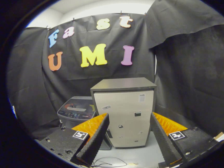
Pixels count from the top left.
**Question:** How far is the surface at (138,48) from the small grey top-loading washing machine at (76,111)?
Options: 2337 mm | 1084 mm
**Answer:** 1084 mm

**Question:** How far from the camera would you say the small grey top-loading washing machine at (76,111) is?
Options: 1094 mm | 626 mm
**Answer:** 626 mm

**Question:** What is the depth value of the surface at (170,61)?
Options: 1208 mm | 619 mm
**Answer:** 619 mm

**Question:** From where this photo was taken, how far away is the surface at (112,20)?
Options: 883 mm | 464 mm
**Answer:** 883 mm

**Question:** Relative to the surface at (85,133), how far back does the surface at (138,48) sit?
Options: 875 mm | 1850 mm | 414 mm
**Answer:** 875 mm

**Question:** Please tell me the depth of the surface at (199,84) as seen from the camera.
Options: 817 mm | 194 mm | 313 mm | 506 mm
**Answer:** 313 mm

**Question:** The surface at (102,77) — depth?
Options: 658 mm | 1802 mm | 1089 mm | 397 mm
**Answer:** 1089 mm

